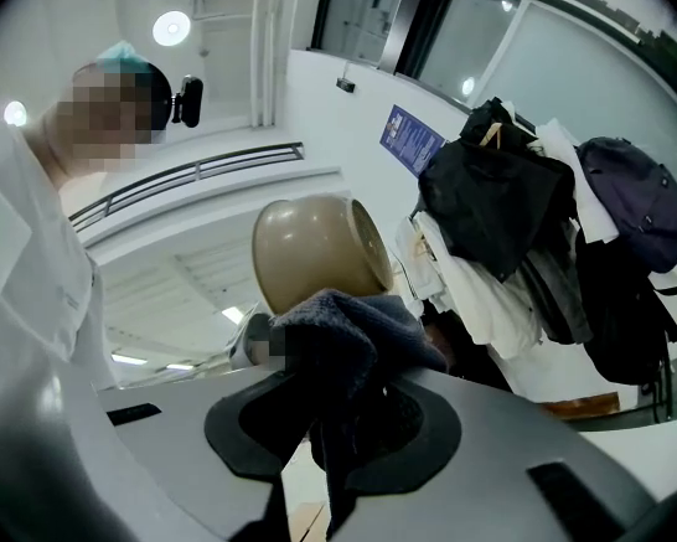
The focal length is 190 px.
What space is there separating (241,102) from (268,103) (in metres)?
0.457

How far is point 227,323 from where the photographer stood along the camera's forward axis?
10.535 ft

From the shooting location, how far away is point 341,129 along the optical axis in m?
1.479

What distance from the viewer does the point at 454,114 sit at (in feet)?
2.213

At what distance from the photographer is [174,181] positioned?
1630mm

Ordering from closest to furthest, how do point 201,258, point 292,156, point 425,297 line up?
point 425,297 → point 201,258 → point 292,156

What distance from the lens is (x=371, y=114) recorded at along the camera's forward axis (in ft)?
3.671

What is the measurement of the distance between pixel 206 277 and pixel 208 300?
15.57 inches

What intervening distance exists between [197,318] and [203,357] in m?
1.927

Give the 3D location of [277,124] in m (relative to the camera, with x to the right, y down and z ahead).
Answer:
(-1.095, -2.611, 2.735)

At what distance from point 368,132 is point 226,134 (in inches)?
104.42

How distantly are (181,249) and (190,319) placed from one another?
1844mm

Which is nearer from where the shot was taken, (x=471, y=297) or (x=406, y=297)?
(x=471, y=297)

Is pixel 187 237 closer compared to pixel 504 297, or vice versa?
pixel 504 297

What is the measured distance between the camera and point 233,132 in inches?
96.37

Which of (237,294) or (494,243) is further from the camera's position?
(237,294)

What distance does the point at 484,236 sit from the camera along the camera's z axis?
480mm

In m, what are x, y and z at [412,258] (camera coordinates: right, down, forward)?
(0.381, -0.063, 0.931)

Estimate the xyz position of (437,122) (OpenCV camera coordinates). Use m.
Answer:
(0.530, -0.790, 0.770)

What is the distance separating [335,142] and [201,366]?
525.7 centimetres

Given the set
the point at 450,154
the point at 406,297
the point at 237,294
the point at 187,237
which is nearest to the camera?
the point at 450,154

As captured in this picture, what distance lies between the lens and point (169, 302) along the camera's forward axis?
81.24 inches

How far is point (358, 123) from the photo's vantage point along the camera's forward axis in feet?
4.154
